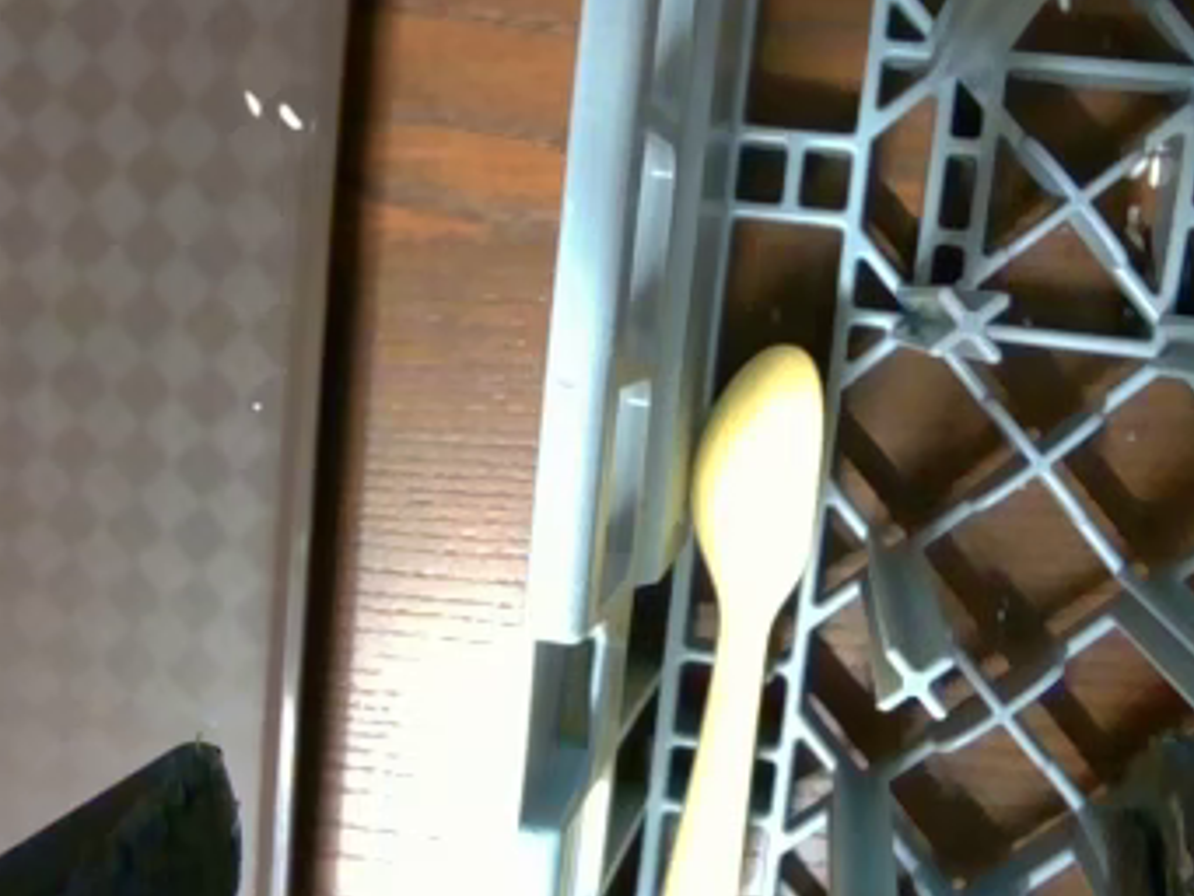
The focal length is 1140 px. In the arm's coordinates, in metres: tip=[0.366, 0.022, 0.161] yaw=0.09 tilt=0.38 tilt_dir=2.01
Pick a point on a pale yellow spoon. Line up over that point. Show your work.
Pale yellow spoon: at (761, 442)
Where the gripper would land: (753, 551)
Gap right in the image ≈ 0.002 m
Gap up in the image ≈ 0.022 m
Image right, in the arm's axes = (cos(yaw), sin(yaw)) = (cos(0.09), sin(0.09)) = (0.996, 0.090)
Image up, in the arm's axes = (-sin(yaw), cos(yaw)) = (-0.090, 0.996)
Move = gap right * image right + gap up * image up = 0.002 * (0.996, 0.090) + 0.022 * (-0.090, 0.996) = (0.000, 0.022) m
Target = tip + move = (0.366, 0.022) + (0.000, 0.022) = (0.366, 0.044) m
Length of the move = sqrt(0.000^2 + 0.022^2) = 0.022 m
Already lined up (within 0.02 m)? 0.022 >= 0.02, so no
